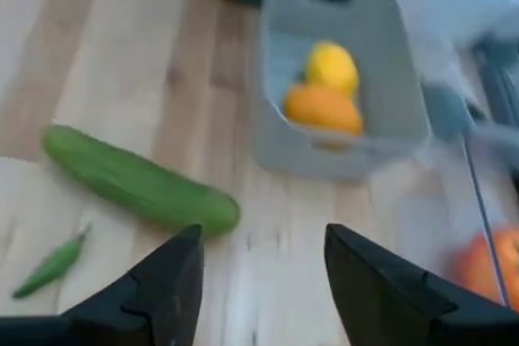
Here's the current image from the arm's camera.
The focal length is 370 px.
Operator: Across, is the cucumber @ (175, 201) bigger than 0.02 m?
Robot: Yes
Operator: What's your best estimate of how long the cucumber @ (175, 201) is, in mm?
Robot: Approx. 157 mm
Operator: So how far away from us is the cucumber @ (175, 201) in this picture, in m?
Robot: Approx. 0.271 m
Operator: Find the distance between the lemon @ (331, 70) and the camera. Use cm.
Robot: Approx. 36.3 cm
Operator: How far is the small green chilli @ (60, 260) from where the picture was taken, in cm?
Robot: Approx. 26.2 cm
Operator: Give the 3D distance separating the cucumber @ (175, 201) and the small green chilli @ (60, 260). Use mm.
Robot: Approx. 92 mm
